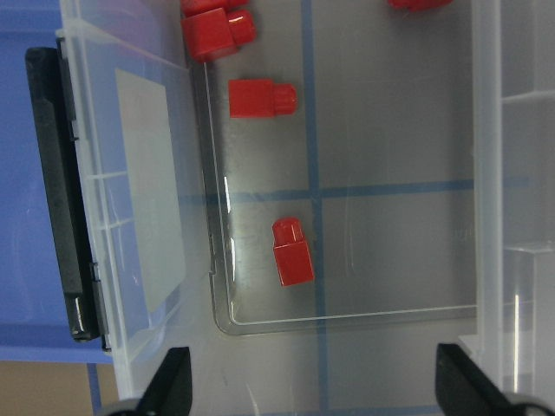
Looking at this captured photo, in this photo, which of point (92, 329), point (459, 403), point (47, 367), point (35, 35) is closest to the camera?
point (459, 403)

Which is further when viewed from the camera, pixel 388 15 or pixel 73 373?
pixel 73 373

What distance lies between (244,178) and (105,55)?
0.606ft

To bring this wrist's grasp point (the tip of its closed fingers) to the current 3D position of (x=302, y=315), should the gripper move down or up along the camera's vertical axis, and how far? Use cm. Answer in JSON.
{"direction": "down", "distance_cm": 5.1}

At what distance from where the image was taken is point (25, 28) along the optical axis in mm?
363

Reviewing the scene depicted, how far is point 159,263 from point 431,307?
0.278m

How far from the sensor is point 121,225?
0.757 feet

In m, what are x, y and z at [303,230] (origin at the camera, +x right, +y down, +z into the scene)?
(0.024, 0.021, 0.394)

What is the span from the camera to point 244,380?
41.9 cm

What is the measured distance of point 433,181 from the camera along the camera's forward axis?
38.7 centimetres

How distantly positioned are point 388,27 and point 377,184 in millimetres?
143

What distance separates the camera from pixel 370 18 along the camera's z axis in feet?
1.187

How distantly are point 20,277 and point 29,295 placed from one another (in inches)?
0.81

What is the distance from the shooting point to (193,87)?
37.1cm

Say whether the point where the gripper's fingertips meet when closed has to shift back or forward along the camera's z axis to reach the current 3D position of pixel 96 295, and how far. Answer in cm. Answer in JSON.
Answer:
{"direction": "forward", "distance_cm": 7.5}

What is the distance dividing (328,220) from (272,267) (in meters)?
0.072

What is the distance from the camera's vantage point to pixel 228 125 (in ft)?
1.235

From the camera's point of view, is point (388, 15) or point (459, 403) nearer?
point (459, 403)

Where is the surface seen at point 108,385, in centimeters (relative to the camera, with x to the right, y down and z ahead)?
(-17.9, 18.4, 42.0)

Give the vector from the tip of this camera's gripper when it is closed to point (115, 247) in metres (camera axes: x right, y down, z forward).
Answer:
(-0.105, -0.036, 0.066)

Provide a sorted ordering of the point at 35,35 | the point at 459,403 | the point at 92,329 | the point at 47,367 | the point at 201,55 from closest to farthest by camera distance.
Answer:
the point at 459,403
the point at 92,329
the point at 201,55
the point at 35,35
the point at 47,367

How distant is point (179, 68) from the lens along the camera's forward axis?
0.344 metres

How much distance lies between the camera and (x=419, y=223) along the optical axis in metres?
0.394

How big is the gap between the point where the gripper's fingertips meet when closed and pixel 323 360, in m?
0.277

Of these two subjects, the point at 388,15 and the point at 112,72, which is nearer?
the point at 112,72

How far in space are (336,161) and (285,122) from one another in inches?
2.40

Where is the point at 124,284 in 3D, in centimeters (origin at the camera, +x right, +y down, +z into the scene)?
(-9.0, 4.3, 23.2)
